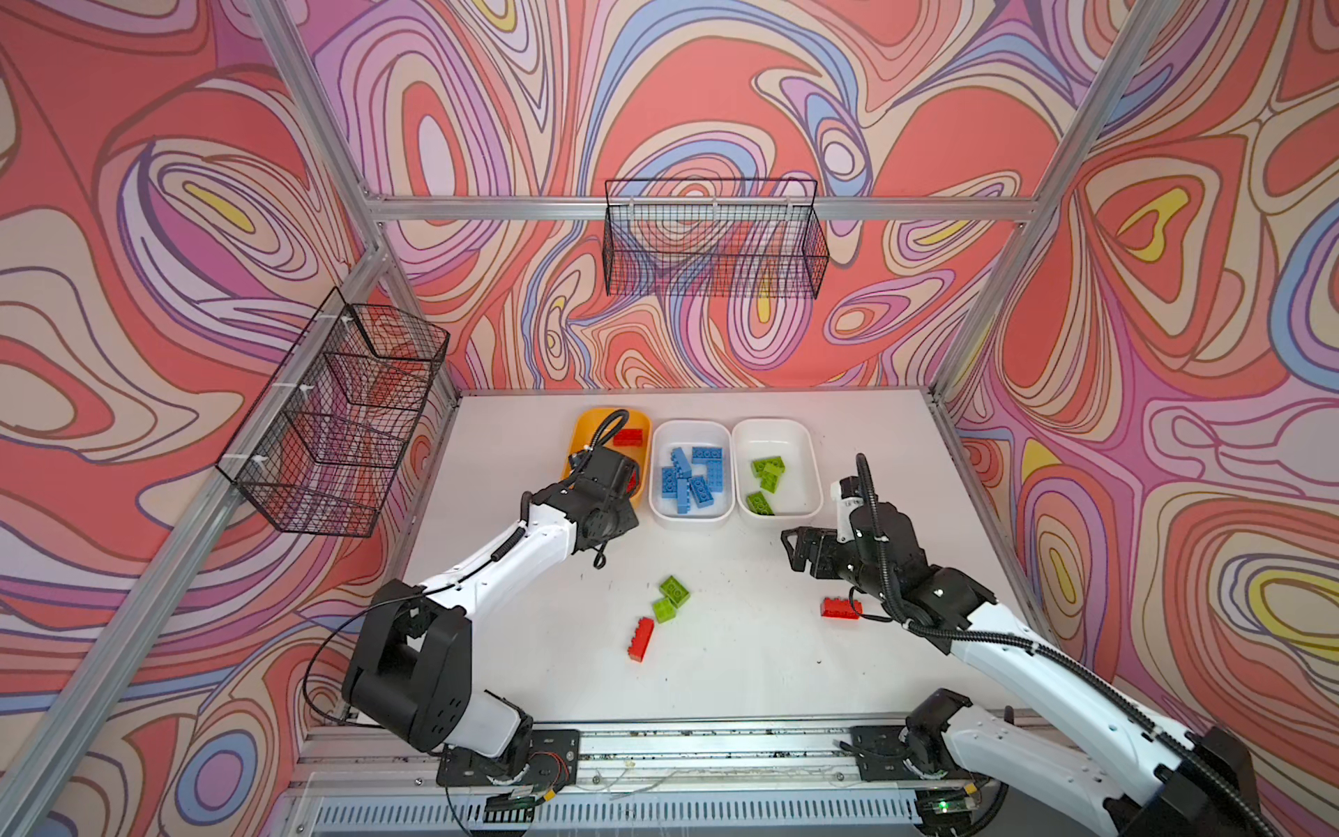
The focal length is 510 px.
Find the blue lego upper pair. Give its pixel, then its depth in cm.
(681, 462), 107.8 cm
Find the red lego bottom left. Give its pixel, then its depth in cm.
(641, 637), 83.8 cm
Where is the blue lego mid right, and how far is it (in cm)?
(699, 455), 108.8 cm
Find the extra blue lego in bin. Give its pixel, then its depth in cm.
(716, 469), 107.8 cm
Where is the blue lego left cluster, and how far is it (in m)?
(669, 477), 1.050 m
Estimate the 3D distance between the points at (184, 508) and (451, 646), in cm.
42.5
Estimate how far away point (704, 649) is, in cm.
85.1
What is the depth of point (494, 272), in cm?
104.9
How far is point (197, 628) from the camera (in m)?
0.599
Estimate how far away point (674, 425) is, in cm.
109.2
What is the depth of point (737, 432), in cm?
108.5
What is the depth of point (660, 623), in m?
0.882
